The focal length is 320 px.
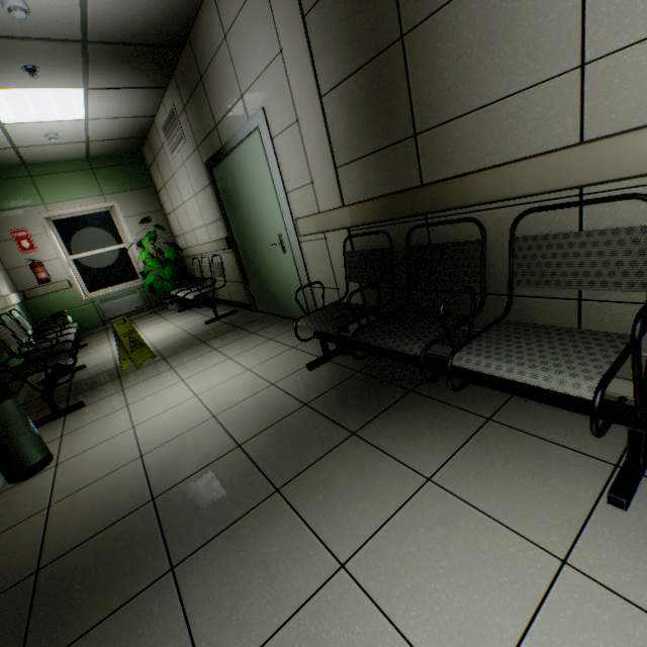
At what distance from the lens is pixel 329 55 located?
2.19 metres

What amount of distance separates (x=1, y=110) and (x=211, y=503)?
547cm

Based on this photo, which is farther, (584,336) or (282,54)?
(282,54)

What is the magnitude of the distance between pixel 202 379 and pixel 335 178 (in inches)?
84.5

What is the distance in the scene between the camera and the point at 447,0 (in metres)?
1.54

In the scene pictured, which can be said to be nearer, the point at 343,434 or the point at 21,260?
the point at 343,434

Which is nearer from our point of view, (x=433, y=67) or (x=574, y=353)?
(x=574, y=353)

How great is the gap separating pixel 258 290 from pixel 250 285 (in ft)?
0.82

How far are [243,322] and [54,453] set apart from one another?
257 centimetres

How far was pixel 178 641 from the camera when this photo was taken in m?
1.06

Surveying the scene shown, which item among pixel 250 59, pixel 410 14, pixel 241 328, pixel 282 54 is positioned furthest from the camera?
pixel 241 328

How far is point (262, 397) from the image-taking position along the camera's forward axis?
96.5 inches

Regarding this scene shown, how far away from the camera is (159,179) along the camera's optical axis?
6.63 meters

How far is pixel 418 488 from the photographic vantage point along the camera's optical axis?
1378mm

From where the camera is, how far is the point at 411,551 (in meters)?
1.15

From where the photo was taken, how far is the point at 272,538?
1.33m

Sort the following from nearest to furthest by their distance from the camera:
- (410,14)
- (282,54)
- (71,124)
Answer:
1. (410,14)
2. (282,54)
3. (71,124)

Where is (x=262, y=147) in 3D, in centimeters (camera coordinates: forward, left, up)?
(320, 60, 174)

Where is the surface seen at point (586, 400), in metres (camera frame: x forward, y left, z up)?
(1.25, -1.02, -0.30)

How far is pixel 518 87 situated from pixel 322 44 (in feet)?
4.66

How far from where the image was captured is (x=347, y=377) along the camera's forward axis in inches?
95.3

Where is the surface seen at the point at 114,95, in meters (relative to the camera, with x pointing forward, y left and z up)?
(4.33, 2.80, 3.05)

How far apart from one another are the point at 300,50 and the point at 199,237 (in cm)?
422
